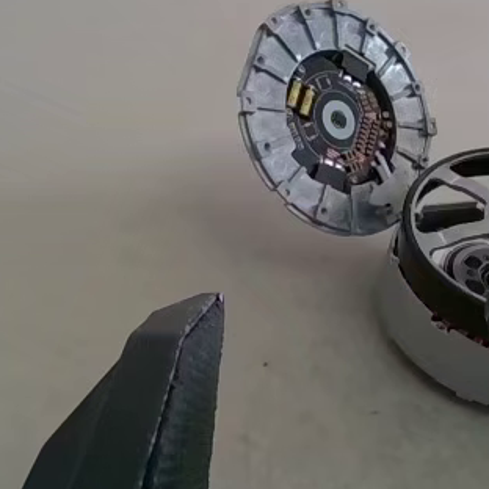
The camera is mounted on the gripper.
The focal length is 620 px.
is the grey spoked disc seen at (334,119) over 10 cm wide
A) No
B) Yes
A)

